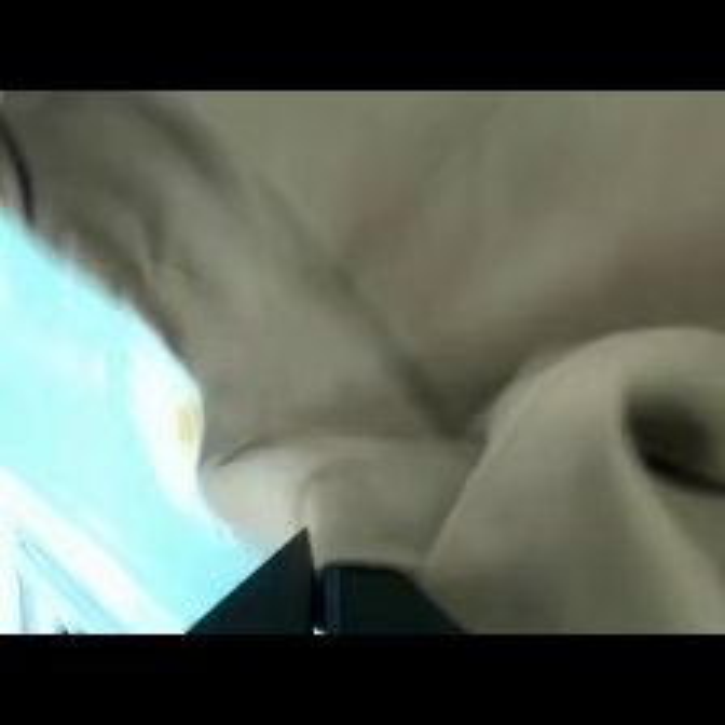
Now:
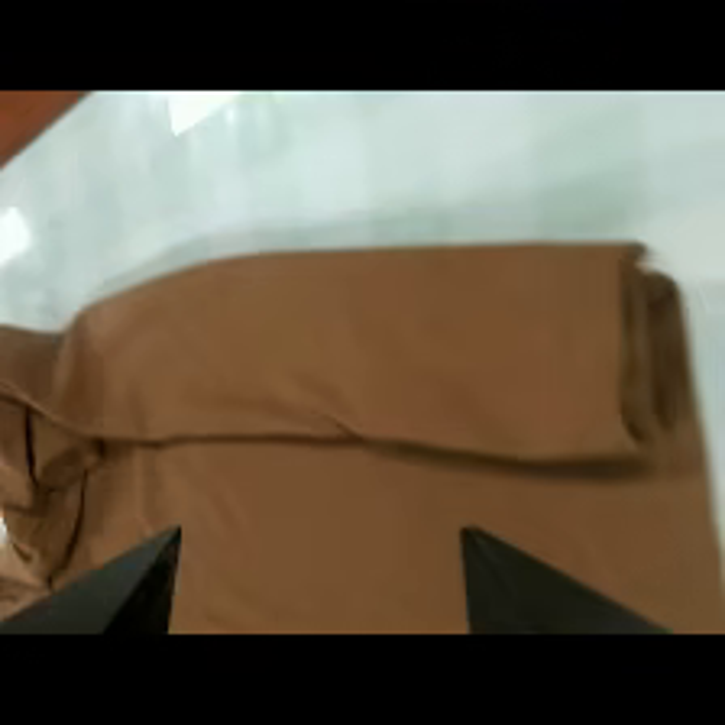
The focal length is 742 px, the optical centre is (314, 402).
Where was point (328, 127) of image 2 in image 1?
out of view
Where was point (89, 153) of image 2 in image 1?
out of view
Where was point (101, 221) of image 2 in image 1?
out of view
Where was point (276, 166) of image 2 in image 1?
out of view
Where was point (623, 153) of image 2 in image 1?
out of view
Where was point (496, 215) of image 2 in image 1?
out of view
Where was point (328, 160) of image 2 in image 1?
out of view
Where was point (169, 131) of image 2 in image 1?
out of view
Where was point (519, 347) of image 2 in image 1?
out of view
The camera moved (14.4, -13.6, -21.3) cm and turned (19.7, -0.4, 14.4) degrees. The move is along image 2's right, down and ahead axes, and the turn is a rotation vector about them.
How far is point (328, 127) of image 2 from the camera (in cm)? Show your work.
In image 1: out of view, so can't triangulate
Depth: about 32.7 cm
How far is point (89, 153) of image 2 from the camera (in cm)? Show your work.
In image 1: out of view, so can't triangulate
Depth: about 47.0 cm
